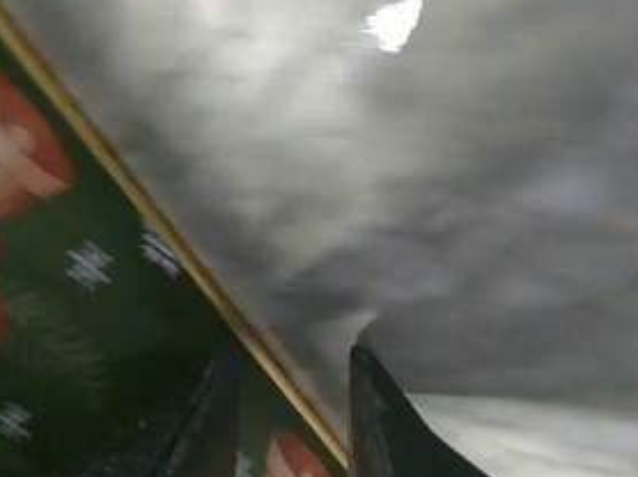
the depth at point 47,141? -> 12.6 cm.
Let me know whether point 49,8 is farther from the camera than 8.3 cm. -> Yep.
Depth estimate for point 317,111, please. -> 11.1 cm.
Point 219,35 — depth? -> 11.0 cm.
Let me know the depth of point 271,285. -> 14.5 cm.
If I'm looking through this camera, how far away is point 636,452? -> 13.0 cm.
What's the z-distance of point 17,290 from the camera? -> 12.1 cm.
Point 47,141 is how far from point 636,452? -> 9.5 cm.
